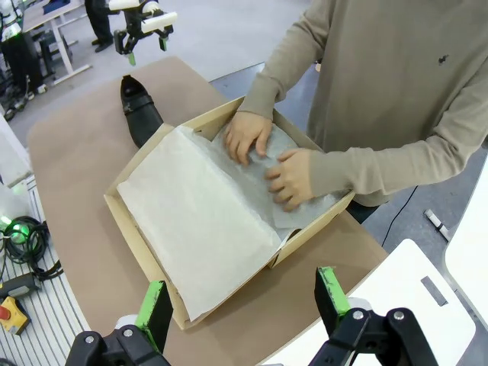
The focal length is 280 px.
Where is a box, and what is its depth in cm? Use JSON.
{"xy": [207, 123], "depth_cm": 59.7}
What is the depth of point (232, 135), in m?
0.557
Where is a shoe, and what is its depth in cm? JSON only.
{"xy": [104, 46], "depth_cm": 247.5}
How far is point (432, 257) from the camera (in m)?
1.404
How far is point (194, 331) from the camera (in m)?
0.453
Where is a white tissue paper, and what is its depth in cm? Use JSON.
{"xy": [212, 224], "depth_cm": 47.3}
